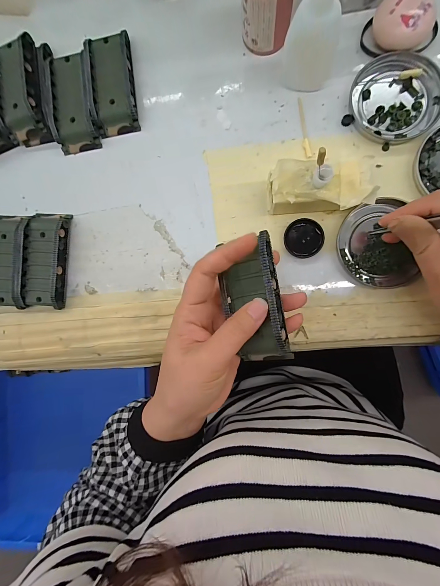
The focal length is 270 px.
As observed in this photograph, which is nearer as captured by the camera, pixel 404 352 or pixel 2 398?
pixel 404 352

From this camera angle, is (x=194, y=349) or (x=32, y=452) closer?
(x=194, y=349)

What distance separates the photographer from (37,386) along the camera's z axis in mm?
683

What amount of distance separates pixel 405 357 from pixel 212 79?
485mm

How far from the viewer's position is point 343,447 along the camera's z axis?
7.64 inches

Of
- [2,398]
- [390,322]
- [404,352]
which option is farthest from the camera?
[2,398]

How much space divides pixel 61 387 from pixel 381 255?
0.823 metres

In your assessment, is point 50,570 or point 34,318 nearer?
point 50,570

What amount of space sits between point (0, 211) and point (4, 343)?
145 millimetres

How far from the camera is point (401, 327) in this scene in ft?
0.798

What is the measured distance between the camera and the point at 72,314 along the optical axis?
27.6cm

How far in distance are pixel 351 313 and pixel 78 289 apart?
274 millimetres

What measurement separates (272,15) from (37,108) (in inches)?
9.26

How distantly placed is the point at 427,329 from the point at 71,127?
395 millimetres

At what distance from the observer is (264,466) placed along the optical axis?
183mm

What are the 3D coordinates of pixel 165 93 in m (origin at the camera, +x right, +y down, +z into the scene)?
(-0.057, -0.206, 0.276)

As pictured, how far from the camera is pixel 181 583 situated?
5.01 inches

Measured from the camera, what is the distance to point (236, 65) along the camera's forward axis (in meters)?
0.266

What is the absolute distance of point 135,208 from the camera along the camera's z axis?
0.904 ft

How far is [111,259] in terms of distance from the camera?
0.278m

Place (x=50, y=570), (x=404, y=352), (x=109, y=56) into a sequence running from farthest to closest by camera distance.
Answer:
(x=404, y=352) > (x=109, y=56) > (x=50, y=570)

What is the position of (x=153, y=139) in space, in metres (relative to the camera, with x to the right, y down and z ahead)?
(-0.068, -0.158, 0.275)

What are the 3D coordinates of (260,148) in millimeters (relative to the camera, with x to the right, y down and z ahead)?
(40, -142, 262)
